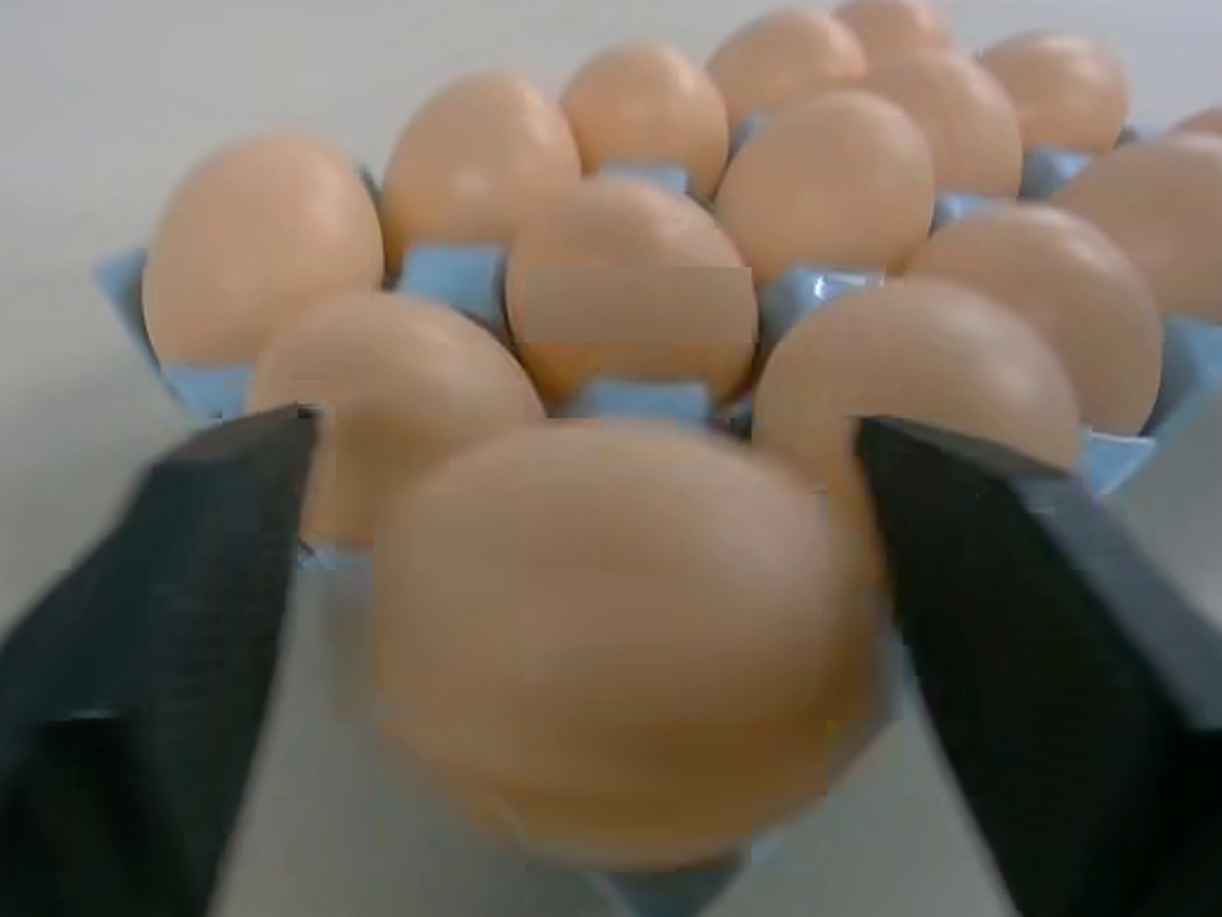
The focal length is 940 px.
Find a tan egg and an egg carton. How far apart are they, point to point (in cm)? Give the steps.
Tan egg: pixel (270, 232), depth ≈ 15.0 cm
Egg carton: pixel (459, 275), depth ≈ 15.5 cm
Difference in the image plane ≈ 3.1 cm
Depth difference = 15.5 - 15.0 = 0.5 cm
Total distance = √(difference in the image plane² + depth difference²) = √(3.1² + 0.5²) = 3.1 cm
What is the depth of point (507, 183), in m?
0.161
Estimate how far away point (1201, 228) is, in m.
0.157
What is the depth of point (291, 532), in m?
0.094
